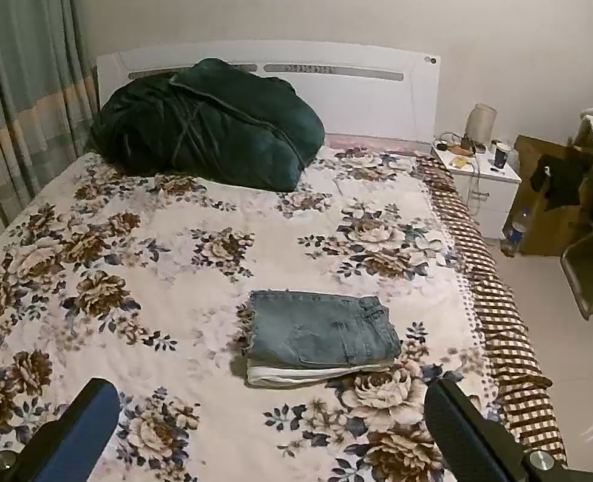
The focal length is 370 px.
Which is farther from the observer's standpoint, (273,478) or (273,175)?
(273,175)

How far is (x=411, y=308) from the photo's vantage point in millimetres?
951

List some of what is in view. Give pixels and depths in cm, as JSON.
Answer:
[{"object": "floral bedspread", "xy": [158, 285], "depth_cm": 98.1}, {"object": "cardboard box", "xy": [550, 229], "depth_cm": 184.7}, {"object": "white nightstand", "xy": [479, 175], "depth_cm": 174.7}, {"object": "folded white garment", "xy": [297, 376], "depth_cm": 74.8}, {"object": "dark green blanket", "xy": [206, 124], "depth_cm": 138.3}]

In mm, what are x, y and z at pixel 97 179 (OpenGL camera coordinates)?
(-855, 282, -1431)

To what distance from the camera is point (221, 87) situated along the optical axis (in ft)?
4.87

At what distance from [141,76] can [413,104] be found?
4.886ft

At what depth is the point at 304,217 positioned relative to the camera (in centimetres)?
126.9

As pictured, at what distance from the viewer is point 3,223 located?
137.3 centimetres

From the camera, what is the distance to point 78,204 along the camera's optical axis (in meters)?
1.28

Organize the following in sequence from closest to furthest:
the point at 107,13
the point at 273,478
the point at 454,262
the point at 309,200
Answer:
the point at 273,478, the point at 454,262, the point at 309,200, the point at 107,13

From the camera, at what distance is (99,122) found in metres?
1.60

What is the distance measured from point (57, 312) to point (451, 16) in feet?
6.98

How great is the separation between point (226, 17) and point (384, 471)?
1.96 metres

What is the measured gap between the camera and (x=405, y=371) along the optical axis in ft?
2.60

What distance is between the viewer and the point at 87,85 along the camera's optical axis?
1.77m

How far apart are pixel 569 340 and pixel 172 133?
210.9cm

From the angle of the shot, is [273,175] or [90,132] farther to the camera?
[90,132]

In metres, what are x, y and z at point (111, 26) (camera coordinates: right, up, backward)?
(-0.986, 1.220, -1.626)
